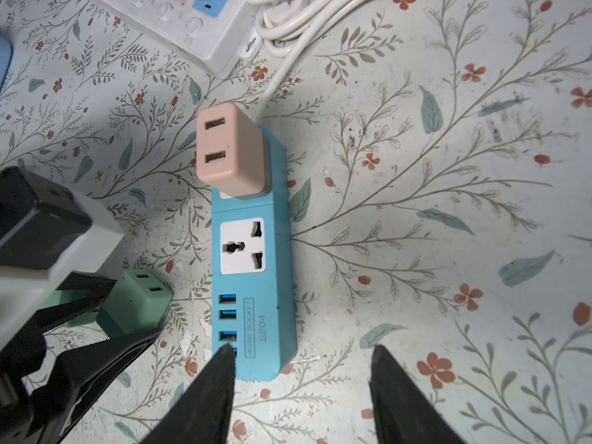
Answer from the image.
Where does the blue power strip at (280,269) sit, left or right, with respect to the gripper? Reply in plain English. In this image, the blue power strip at (280,269) sits on the gripper's left.
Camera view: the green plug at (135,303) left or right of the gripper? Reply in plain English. To line up with the green plug at (135,303), the gripper must shift left.
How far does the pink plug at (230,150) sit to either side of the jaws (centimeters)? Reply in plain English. In the left-right direction, the pink plug at (230,150) is displaced from the claw by 3.6 cm left.
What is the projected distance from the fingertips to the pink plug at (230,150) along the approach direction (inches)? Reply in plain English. Along where the gripper points, the separation between its tips and the pink plug at (230,150) is 2.7 in.
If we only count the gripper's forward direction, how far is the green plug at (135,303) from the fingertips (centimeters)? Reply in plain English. The fingertips would draw even with the green plug at (135,303) after a forward move of 8.3 cm.
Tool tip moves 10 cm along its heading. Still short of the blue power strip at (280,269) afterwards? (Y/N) N.
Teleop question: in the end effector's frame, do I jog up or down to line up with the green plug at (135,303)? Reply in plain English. For pointing at the green plug at (135,303), the required vertical shift in the gripper frame is down.
